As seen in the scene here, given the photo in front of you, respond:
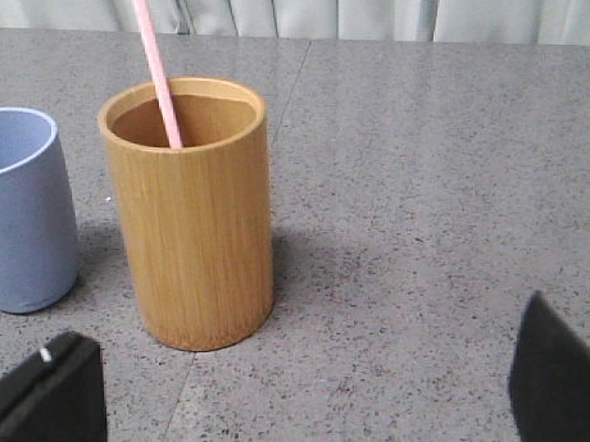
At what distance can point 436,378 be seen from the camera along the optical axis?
339mm

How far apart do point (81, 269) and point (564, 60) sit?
0.53 meters

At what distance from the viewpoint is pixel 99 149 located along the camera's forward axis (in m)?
0.54

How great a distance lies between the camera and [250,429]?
12.46 inches

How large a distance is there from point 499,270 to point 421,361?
0.10 m

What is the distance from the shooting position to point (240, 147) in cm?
29.2

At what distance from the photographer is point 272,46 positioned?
0.71 m

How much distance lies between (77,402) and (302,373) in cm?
24.6

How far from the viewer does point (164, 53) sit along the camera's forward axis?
70.8cm

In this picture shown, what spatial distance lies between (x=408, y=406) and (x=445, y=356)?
1.60 inches

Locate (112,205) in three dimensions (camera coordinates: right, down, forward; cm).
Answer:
(-13.7, -1.2, 47.2)

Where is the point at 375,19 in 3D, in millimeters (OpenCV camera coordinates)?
(91, -229, 713)

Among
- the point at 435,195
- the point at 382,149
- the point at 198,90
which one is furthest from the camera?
the point at 382,149

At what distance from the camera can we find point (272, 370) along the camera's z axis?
345mm

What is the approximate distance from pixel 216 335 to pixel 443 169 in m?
0.24

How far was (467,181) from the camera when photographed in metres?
0.49

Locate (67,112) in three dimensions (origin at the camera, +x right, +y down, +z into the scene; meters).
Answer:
(-0.216, -0.104, 0.599)

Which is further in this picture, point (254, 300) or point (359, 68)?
point (359, 68)

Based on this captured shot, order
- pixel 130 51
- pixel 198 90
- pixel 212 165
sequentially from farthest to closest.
pixel 130 51 → pixel 198 90 → pixel 212 165

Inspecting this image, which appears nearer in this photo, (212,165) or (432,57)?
(212,165)

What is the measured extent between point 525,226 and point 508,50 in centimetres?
31.7

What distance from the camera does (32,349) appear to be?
362 mm

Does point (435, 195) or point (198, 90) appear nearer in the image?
point (198, 90)
